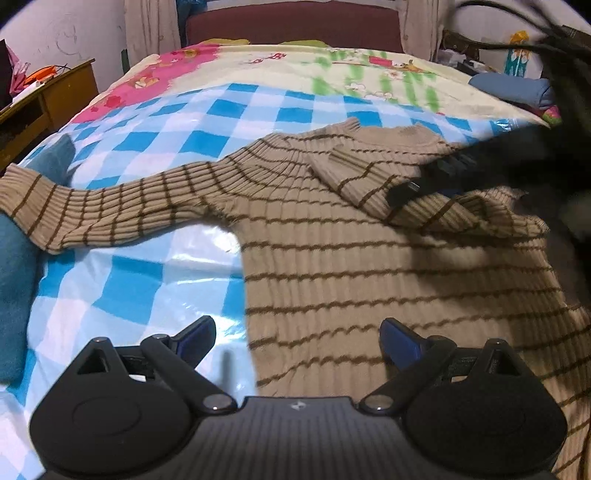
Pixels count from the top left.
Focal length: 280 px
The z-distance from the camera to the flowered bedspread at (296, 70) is 54.0 cm.
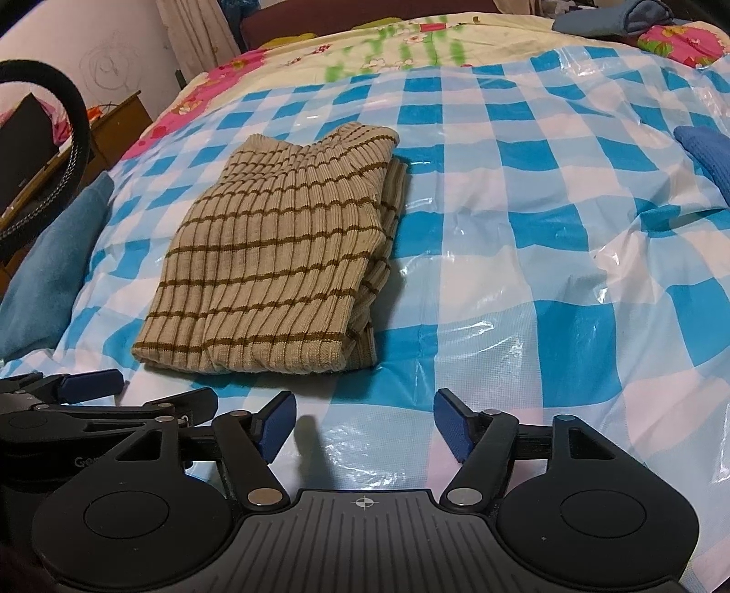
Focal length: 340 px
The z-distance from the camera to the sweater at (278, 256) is 21.9 cm.
